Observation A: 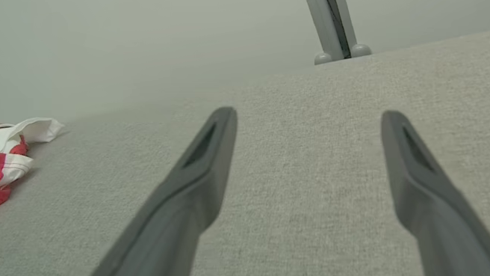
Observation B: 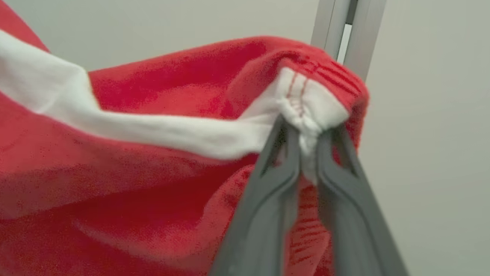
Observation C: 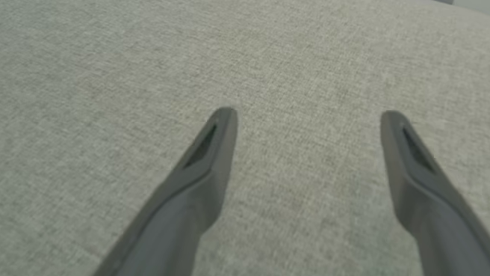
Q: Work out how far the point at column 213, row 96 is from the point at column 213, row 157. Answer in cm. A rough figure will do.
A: 7
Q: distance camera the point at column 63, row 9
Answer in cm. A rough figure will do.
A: 22
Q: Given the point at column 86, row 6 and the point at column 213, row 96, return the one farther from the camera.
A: point at column 86, row 6
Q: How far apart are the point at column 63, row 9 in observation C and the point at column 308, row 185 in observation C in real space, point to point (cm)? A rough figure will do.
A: 18
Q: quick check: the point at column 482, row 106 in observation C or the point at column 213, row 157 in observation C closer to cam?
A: point at column 213, row 157 in observation C
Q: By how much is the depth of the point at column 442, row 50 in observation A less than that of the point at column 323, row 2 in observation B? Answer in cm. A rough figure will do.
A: 9
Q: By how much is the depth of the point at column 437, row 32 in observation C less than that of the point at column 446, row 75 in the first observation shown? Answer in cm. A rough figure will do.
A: 10
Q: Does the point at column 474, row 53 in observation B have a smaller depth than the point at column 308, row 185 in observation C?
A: no
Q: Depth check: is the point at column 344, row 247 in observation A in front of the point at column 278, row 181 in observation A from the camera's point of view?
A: yes
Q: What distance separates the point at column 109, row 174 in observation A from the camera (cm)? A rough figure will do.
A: 40
